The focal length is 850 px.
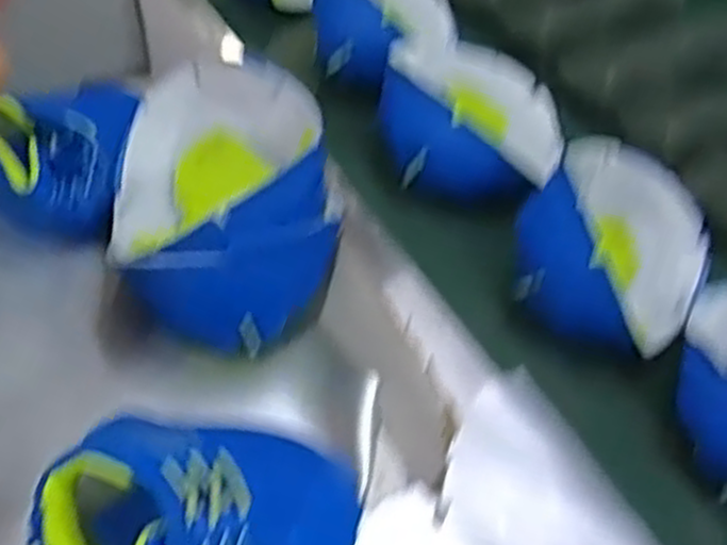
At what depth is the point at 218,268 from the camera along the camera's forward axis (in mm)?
587

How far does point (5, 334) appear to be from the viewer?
61.0cm

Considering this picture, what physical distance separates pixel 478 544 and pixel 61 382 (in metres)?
0.315

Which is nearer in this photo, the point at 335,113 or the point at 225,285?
the point at 225,285

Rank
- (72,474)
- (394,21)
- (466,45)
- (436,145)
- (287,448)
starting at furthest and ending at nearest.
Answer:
(466,45)
(394,21)
(436,145)
(287,448)
(72,474)

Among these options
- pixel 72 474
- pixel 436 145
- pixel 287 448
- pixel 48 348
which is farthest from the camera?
pixel 436 145

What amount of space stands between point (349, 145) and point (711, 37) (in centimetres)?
41.8

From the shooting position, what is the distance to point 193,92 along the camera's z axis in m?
0.691

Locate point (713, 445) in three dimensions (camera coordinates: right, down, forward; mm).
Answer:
(255, 126, 623)

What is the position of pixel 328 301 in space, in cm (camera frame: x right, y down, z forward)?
(-2.7, 2.2, 65.0)

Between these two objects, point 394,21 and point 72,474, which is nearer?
point 72,474

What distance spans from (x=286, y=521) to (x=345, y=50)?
0.510 metres

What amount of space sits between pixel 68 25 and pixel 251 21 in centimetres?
22.7

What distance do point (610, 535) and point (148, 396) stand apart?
13.43 inches

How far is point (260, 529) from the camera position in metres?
0.495

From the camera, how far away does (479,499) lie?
0.588 metres

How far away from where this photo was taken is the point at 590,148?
755mm

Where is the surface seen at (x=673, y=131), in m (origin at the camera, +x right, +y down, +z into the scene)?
(0.305, -0.139, 0.842)

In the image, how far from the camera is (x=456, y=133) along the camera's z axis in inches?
30.38

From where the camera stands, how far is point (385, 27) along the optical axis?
0.860 metres

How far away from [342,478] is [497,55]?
1.803 ft

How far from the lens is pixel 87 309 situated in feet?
2.134

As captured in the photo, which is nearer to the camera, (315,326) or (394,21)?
(315,326)
